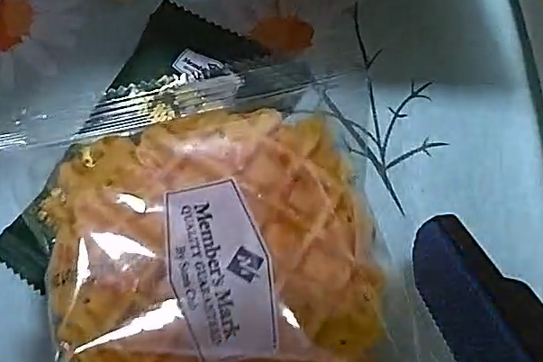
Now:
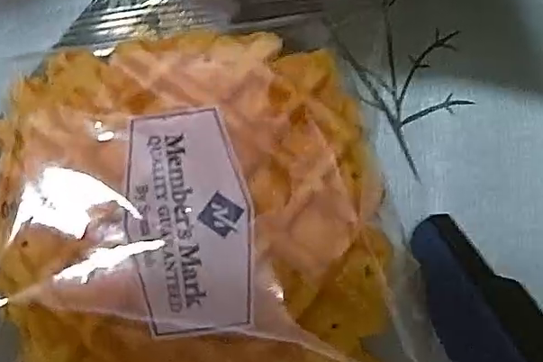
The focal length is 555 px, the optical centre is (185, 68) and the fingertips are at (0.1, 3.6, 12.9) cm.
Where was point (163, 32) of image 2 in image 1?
[181, 112]
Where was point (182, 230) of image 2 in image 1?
[215, 279]
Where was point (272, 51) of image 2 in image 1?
[274, 125]
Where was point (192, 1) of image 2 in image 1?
[202, 82]
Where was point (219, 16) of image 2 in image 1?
[226, 94]
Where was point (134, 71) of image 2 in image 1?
[162, 152]
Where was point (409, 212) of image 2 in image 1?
[397, 241]
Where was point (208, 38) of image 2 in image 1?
[221, 117]
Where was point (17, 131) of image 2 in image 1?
[70, 208]
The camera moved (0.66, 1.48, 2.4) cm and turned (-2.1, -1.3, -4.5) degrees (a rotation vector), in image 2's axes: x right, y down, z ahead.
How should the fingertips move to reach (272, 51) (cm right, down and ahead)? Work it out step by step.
Match in image 1: (274, 125)
Lens distortion: small
Corrected for the turn = (274, 125) rotated by (2.1, 1.3, 4.5) degrees = (283, 112)
Shift in y = 112 - 51 = 61 px
Pixels from centre = 112 - 68 = 44 px
Depth = (focal length * move down - pixels from centre * move ahead) / shift = (555 * 1.48 - 44 * 2.4) / 61 = (821.4 - 105.6) / 61 = 715.8 / 61 = 11.7 cm
Right of the camera = (x - centre x) * depth / focal length = (272 - 185) * 11.7 / 555 = 1.8 cm
Down from the camera = (y - centre y) * depth / focal length = (51 - 68) * 11.7 / 555 = -0.4 cm
Offset = (right, down, depth) - fingertips = (1.8, -0.4, 11.7) - (0.1, 3.6, 12.9) = (1.7, -4.0, -1.2) cm
Would the fingertips close on that exact spot? no
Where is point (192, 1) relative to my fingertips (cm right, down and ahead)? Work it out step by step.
Match in image 1: (202, 82)
Lens distortion: small
Corrected for the turn = (202, 82) rotated by (2.1, 1.3, 4.5) degrees = (214, 63)
Shift in y = 63 - 1 = 62 px
Pixels from centre = 63 - 68 = -5 px
Depth = (focal length * move down - pixels from centre * move ahead) / shift = (555 * 1.48 - (-5) * 2.4) / 62 = (821.4 - (-12)) / 62 = 833.4 / 62 = 13.4 cm
Right of the camera = (x - centre x) * depth / focal length = (192 - 185) * 13.4 / 555 = 0.2 cm
Down from the camera = (y - centre y) * depth / focal length = (1 - 68) * 13.4 / 555 = -1.6 cm
Offset = (right, down, depth) - fingertips = (0.2, -1.6, 13.4) - (0.1, 3.6, 12.9) = (0.1, -5.2, 0.5) cm
Would the fingertips close on that exact spot? no
